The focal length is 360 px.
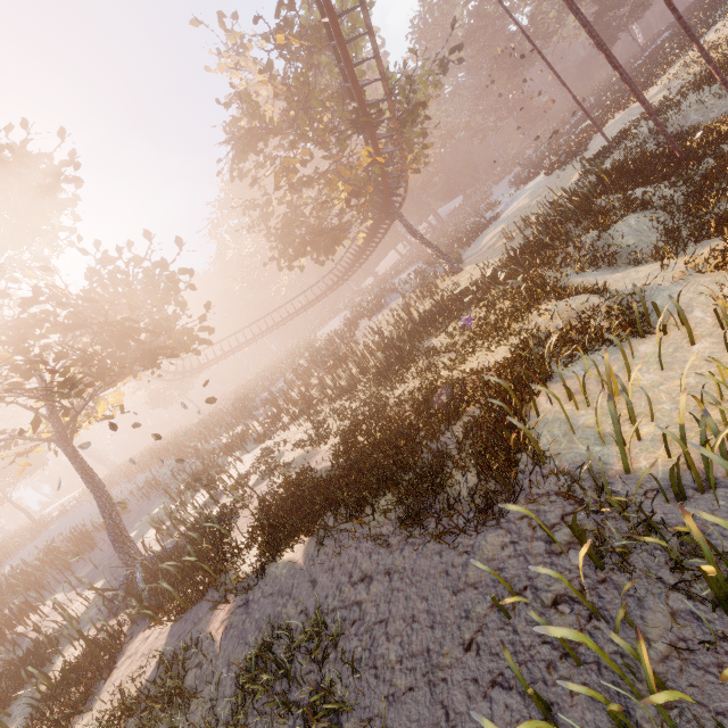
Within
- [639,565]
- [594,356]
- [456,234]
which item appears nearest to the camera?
[639,565]

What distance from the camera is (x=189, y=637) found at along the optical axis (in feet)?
26.9

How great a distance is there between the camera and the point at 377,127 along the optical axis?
1984 centimetres

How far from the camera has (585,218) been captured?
14.9 meters

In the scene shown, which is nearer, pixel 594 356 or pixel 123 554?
pixel 594 356

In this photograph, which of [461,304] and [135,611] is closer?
[135,611]

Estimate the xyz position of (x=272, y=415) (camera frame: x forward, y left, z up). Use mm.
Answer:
(22109, 5562, -3144)

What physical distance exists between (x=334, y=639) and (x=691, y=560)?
4.58m

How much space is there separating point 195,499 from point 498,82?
77701mm

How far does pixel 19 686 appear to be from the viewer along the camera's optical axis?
10680 millimetres

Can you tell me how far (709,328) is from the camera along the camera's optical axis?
7414 mm

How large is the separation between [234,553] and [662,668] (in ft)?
32.1

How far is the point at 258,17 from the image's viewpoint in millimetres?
17875

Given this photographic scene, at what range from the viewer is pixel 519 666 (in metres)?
3.77

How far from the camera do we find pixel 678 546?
3.77 metres

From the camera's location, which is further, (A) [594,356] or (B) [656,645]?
(A) [594,356]

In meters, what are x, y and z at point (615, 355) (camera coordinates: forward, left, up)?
(8.17, -5.66, 0.19)

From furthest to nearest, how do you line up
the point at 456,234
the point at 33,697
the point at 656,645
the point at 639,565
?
the point at 456,234 → the point at 33,697 → the point at 639,565 → the point at 656,645

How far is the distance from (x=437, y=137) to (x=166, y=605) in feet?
288

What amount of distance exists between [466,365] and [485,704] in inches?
374

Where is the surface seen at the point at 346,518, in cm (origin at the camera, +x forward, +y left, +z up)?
(824, 40, -349)

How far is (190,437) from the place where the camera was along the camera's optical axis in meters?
29.8

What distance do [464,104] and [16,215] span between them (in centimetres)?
8589
